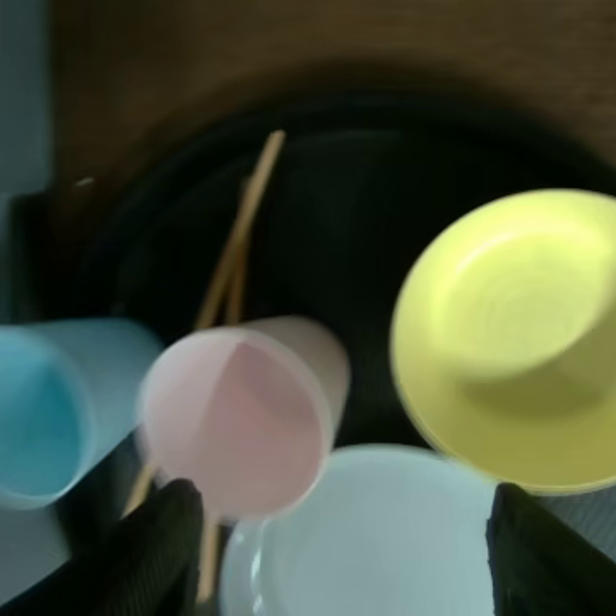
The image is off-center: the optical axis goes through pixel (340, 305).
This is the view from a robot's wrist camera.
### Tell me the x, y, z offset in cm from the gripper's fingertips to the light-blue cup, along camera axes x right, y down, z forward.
(-14.1, 0.1, 16.4)

